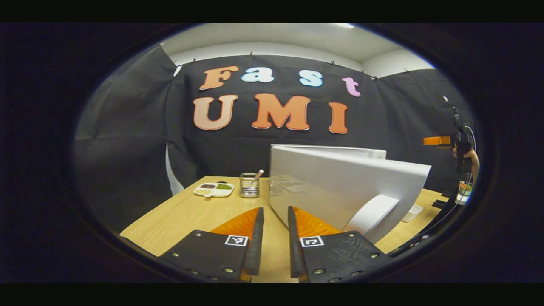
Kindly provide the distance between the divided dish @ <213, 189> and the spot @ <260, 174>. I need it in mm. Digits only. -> 229
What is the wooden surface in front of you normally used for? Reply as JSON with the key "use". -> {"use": "holding things at a convenient height for working"}
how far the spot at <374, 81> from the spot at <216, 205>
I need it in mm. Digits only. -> 1721
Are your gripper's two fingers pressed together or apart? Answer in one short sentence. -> They are apart, with a gap between them.
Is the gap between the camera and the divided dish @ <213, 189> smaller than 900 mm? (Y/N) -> Y.
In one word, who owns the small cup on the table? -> Unknown
